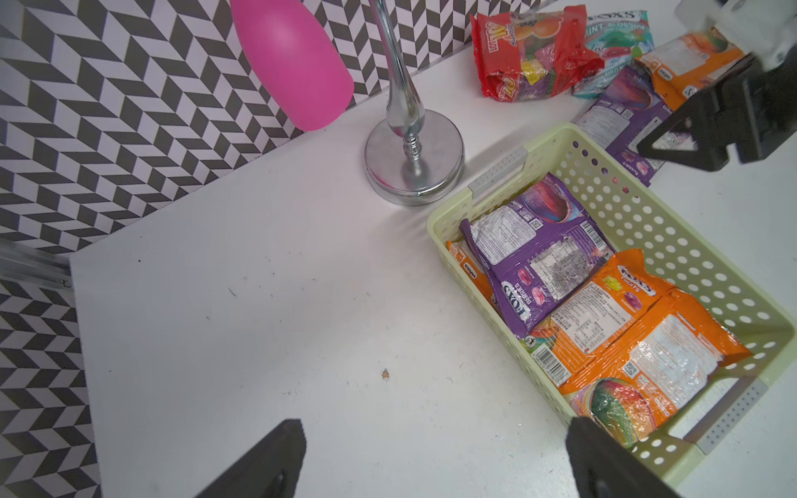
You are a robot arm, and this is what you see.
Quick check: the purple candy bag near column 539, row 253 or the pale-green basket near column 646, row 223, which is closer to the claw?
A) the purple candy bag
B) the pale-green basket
A)
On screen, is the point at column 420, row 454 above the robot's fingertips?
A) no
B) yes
A)
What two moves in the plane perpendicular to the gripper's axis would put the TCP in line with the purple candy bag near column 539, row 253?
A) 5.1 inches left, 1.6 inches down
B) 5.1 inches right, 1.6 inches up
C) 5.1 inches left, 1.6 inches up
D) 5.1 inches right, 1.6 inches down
D)
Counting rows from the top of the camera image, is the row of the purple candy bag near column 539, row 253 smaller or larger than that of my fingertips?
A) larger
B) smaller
B)
